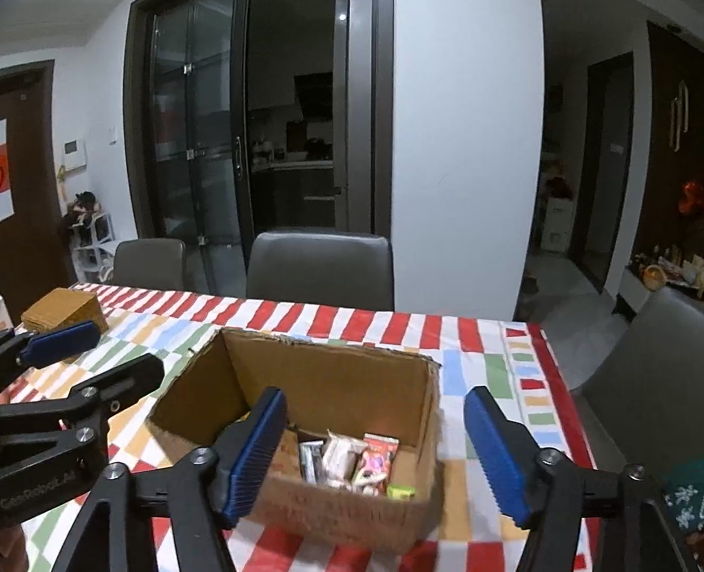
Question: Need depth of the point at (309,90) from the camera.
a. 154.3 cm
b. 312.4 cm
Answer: b

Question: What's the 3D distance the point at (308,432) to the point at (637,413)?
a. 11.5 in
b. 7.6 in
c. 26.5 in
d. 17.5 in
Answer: c

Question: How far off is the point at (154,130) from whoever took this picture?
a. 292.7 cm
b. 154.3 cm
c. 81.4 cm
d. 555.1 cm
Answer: b

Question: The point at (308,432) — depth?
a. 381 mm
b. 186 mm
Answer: a

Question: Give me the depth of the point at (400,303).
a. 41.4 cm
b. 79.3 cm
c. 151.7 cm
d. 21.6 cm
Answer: c

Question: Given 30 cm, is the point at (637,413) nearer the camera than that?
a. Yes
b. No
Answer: b

